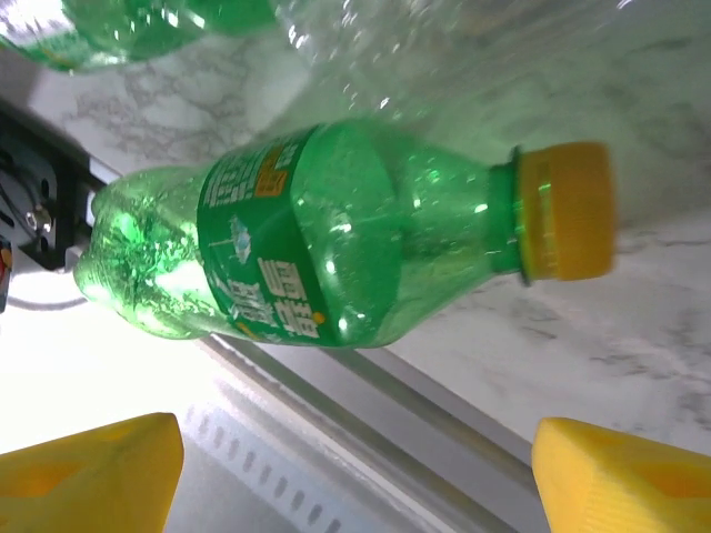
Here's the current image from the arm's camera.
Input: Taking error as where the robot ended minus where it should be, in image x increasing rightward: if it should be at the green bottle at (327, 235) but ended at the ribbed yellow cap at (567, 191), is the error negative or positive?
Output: Positive
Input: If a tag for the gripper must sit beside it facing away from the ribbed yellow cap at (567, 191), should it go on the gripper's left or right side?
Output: Left
